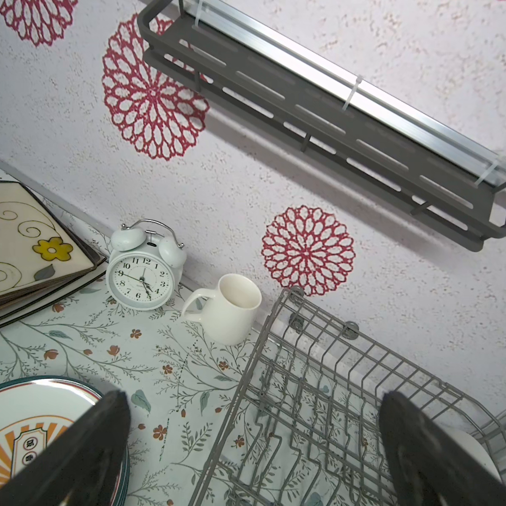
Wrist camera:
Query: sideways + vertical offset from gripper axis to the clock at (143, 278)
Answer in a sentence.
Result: The sideways and vertical offset from the gripper's axis to the clock at (143, 278) is 7.1 inches to the left and 6.0 inches down.
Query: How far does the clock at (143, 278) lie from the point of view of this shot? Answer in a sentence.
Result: The camera is 17.7 inches from the clock at (143, 278).
